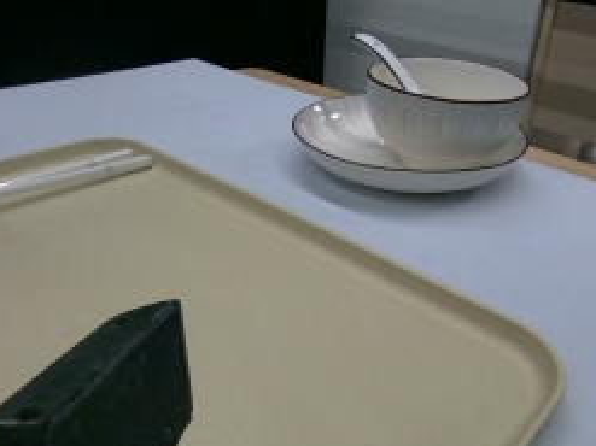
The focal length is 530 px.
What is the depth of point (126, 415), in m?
0.072
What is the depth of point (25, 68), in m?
1.072
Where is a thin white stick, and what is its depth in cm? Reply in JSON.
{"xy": [95, 169], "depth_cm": 35.6}
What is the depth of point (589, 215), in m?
0.361
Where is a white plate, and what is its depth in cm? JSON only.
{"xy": [334, 126], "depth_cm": 44.4}
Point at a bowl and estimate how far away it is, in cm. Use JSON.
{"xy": [447, 126], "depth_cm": 33.6}
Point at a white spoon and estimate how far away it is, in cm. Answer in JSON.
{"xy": [360, 39], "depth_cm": 39.6}
